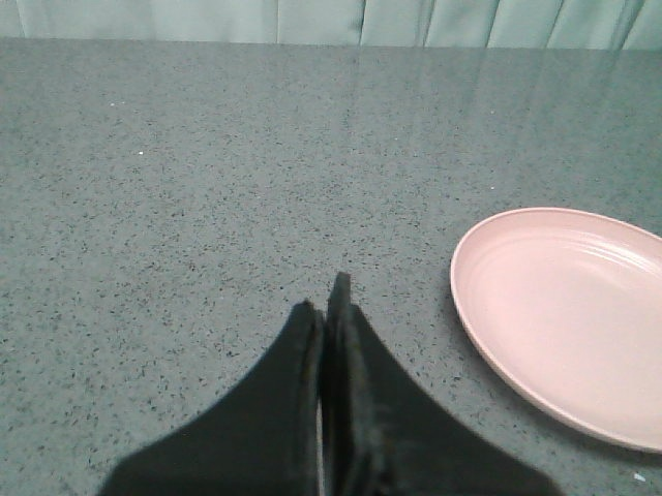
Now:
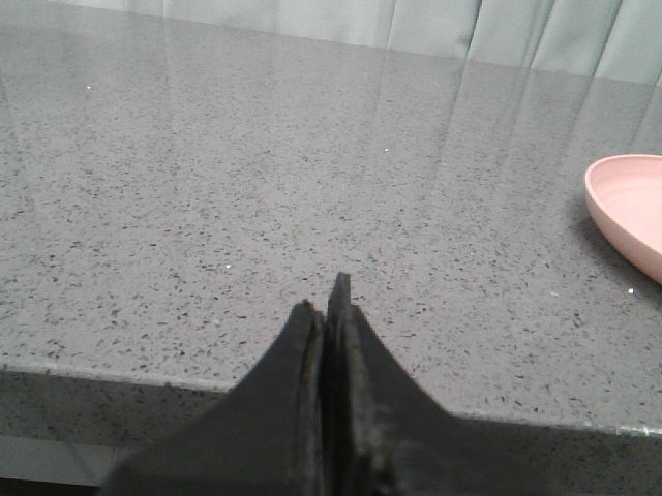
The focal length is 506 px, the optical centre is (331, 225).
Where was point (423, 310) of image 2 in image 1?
hidden
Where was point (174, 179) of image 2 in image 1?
[53, 336]
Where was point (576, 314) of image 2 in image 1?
hidden
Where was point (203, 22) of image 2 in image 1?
[71, 37]
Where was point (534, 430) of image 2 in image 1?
out of view
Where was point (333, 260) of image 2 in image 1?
hidden
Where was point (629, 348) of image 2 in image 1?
hidden
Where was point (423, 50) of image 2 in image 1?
[315, 40]
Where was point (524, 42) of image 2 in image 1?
[416, 21]
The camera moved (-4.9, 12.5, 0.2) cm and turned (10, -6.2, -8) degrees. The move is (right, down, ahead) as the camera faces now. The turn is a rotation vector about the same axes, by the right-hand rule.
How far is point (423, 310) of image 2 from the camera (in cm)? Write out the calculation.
Match in image 1: hidden, so can't triangulate
Depth by eye ≈ 22.6 cm
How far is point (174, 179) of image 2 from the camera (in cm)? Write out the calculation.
Match in image 1: (53, 336)
Lens distortion: small
Without the rotation = (53, 336) rotated by (-10, 6.2, 8) degrees = (91, 387)
Disparity in y = 387 - 179 = 208 px
Pixels from centre = 387 - 225 = 162 px
Depth = (focal length × move down - pixels from centre × move ahead) / disparity = (506 × 12.5 - 162 × 0.2) / 208 = (6325 - 32.4) / 208 = 6292.6 / 208 = 30.3 cm
